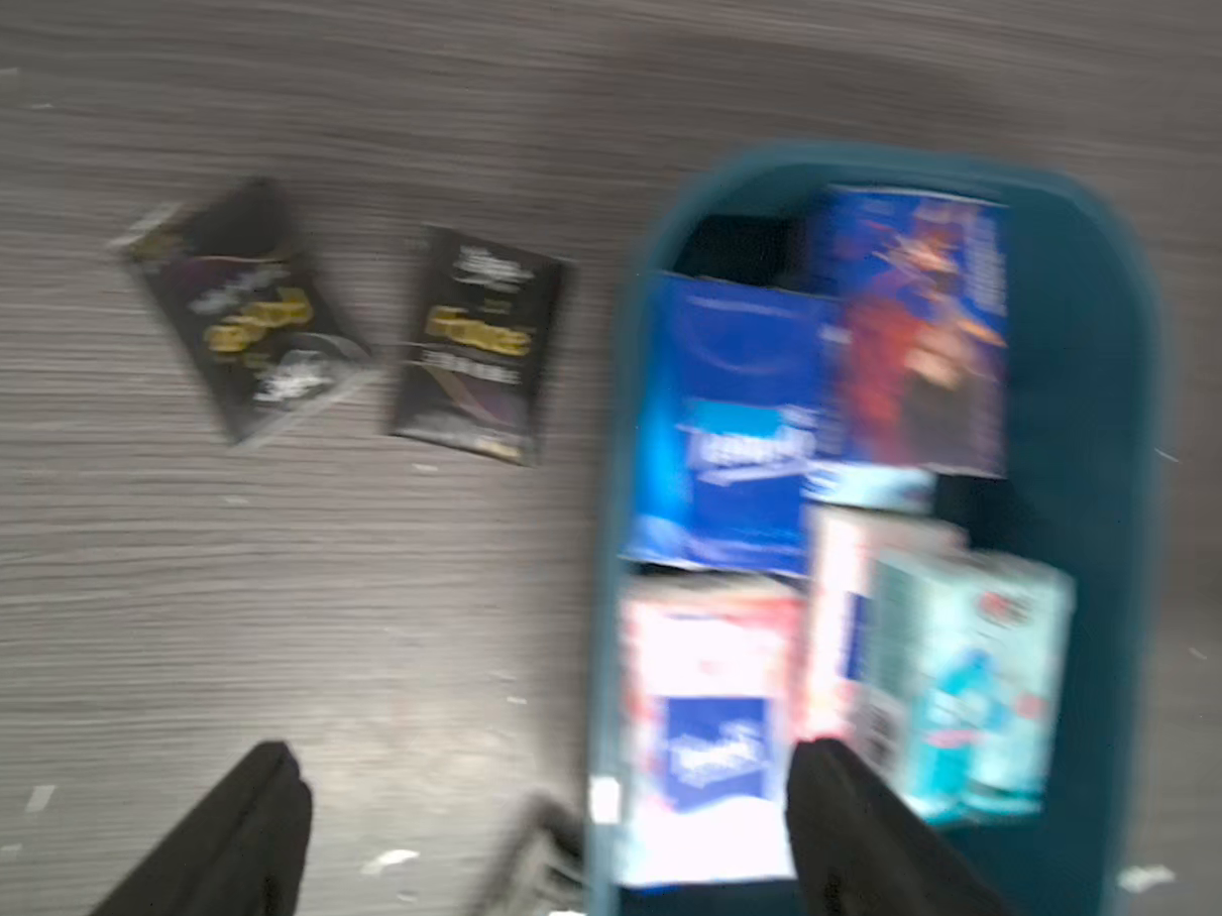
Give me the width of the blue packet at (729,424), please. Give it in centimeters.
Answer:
4.9 cm.
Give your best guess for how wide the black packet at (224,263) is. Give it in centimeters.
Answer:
4.4 cm.
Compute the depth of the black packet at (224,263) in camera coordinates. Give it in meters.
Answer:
0.196 m.
